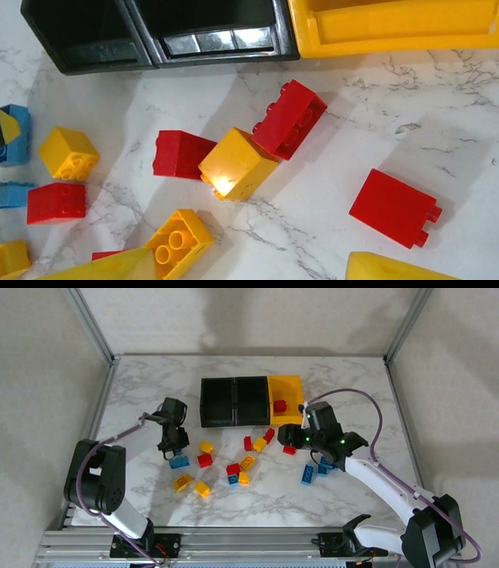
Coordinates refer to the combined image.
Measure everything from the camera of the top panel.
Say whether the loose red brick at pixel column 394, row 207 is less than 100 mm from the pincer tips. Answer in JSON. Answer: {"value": false}
